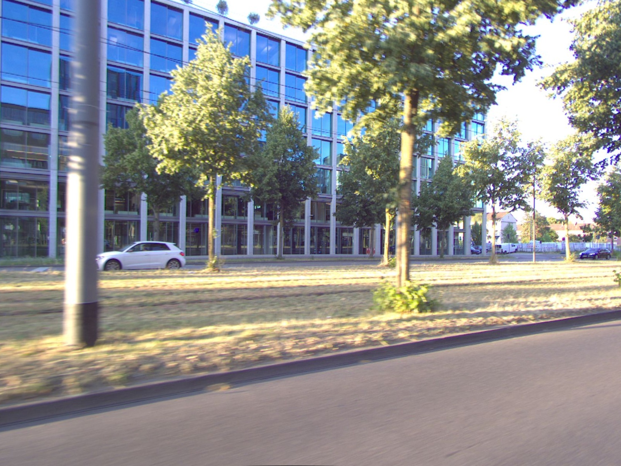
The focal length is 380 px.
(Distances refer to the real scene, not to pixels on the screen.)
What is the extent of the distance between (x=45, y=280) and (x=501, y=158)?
88.6 feet

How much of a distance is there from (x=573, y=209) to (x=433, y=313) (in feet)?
108

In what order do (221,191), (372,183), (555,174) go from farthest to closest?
(221,191), (555,174), (372,183)

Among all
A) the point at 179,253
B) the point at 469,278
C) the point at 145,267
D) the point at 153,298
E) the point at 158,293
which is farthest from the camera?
the point at 179,253

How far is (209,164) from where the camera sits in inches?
621

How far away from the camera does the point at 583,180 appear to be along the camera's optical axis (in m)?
32.8

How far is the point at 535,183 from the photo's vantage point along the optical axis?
1342 inches

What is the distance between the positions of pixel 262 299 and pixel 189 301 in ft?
5.00

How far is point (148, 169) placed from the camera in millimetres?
24569

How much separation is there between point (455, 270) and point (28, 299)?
630 inches

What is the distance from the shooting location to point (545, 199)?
32498 mm

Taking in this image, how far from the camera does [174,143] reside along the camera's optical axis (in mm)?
14470

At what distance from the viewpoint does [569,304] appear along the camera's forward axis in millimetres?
8031

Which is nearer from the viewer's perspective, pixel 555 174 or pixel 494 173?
pixel 494 173

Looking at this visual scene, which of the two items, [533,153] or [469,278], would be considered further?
[533,153]

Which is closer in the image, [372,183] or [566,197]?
[372,183]

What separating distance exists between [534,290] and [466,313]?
5167mm

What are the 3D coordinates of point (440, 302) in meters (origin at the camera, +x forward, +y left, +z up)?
(7.40, -2.47, -1.28)

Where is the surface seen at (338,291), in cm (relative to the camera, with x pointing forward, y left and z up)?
(982, -70, -145)

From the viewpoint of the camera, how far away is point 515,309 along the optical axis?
726cm

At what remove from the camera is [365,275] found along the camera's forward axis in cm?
1426

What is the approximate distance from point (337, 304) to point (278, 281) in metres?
4.05

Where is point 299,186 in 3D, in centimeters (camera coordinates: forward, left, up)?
(3292, 98, 383)
